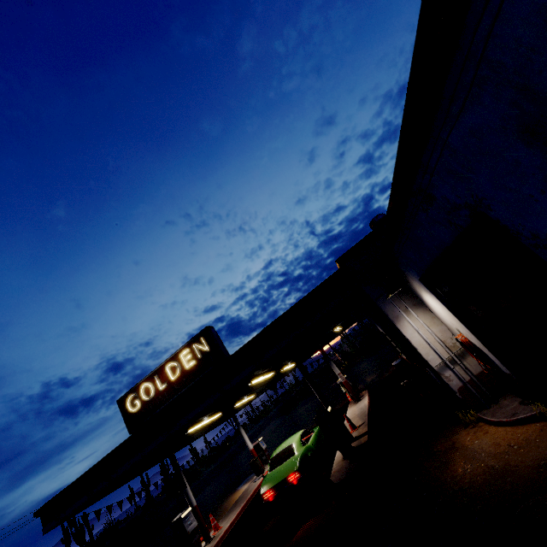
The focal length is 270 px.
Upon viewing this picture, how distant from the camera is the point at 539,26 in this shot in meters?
1.34

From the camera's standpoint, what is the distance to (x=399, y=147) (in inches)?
114

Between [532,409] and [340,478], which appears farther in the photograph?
[340,478]

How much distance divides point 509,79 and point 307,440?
13597 millimetres

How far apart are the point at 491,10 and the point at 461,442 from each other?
7446 millimetres

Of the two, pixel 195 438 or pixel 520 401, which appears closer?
pixel 520 401

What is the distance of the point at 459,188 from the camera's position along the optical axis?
2697 mm

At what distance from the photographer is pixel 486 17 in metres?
1.50

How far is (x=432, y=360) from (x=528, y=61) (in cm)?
674

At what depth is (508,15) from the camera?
4.65 feet

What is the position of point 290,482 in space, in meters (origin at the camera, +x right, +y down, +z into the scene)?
(0.56, 6.98, 9.14)

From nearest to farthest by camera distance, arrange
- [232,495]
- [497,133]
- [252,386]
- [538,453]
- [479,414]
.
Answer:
[497,133] → [538,453] → [479,414] → [252,386] → [232,495]

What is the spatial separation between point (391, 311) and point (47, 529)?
531 inches

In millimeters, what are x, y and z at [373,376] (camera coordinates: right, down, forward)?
(8233, 8443, 22422)

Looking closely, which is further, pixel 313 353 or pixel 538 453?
pixel 313 353

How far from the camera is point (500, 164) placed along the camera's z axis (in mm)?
2094

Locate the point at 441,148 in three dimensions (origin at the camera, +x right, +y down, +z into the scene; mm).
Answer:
(1523, -1136, 2480)

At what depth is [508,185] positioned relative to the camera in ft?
7.13

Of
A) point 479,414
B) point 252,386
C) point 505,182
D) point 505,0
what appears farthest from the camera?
point 252,386

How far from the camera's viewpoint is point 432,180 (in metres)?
2.98

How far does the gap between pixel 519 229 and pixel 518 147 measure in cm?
86

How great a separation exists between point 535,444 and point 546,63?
231 inches

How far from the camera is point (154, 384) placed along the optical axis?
11492mm
